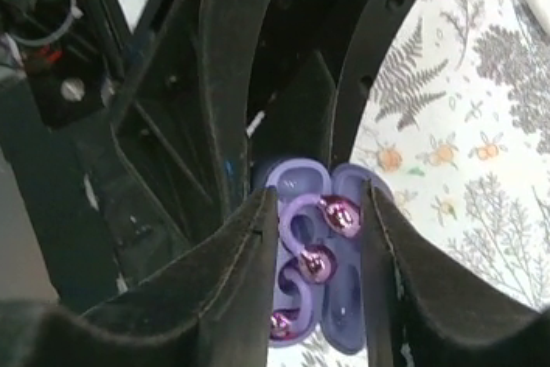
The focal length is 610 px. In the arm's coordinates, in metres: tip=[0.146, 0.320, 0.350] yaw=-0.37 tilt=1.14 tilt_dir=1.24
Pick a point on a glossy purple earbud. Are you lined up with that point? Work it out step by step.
Glossy purple earbud: at (342, 215)
Spot straight below the gripper: (333, 220)
Gap right in the picture ≈ 0.002 m
Gap up in the picture ≈ 0.002 m
Picture right, in the arm's axes = (cos(yaw), sin(yaw)) = (cos(-0.37), sin(-0.37)) = (0.932, -0.362)
Picture up, in the arm's axes = (-sin(yaw), cos(yaw)) = (0.362, 0.932)
Move = gap right × picture right + gap up × picture up = 0.002 × (0.932, -0.362) + 0.002 × (0.362, 0.932) = (0.003, 0.001) m
Goal = tip + move = (0.146, 0.320) + (0.003, 0.001) = (0.149, 0.321) m
Length of the move = √(0.003² + 0.001²) = 0.003 m
Lined up (within 0.02 m)? 0.003 < 0.02, so yes
